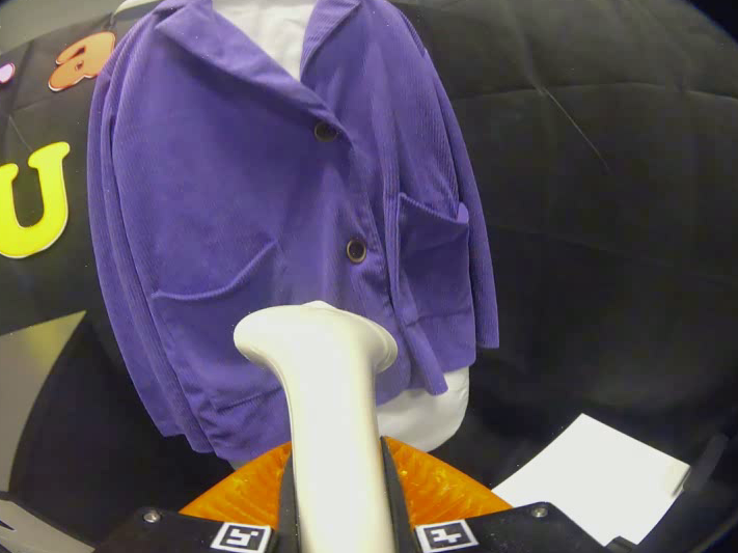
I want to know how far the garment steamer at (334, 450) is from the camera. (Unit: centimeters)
10.6 centimeters
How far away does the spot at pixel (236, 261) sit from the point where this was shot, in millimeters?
276 millimeters
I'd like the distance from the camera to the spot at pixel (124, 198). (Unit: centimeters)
22.4 centimeters
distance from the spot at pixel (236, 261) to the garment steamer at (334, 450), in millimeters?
216 millimeters
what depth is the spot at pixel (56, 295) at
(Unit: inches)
23.1 inches
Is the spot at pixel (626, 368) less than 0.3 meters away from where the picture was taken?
No
